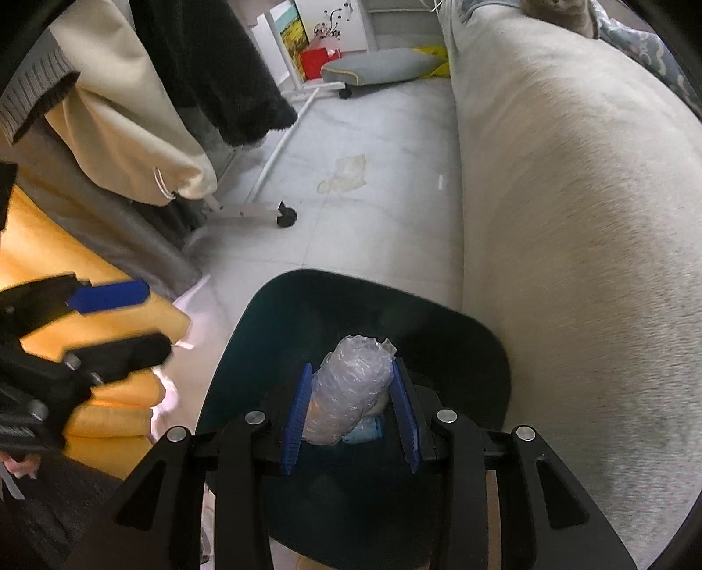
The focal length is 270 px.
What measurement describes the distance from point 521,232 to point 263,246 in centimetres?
56.0

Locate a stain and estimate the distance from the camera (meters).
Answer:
[346, 173], 0.649 meters

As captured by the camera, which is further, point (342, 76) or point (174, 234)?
point (342, 76)

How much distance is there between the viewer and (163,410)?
0.508 metres

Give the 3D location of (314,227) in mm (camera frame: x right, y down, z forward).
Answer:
(-81, -154, 596)

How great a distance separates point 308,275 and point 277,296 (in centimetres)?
3.8

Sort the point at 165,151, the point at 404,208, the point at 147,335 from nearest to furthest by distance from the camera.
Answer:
the point at 147,335 < the point at 165,151 < the point at 404,208

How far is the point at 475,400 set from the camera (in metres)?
0.189

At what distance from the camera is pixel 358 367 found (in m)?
0.110

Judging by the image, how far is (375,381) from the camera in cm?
10.7

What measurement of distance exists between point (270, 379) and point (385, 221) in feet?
1.365

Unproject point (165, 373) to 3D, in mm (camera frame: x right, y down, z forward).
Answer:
(-466, 197, 541)

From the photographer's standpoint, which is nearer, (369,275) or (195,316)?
(369,275)

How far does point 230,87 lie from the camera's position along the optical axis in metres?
0.242

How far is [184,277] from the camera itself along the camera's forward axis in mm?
562

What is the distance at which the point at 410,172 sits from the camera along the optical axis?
0.608 metres

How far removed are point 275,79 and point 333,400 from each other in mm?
1207

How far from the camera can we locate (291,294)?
0.792ft
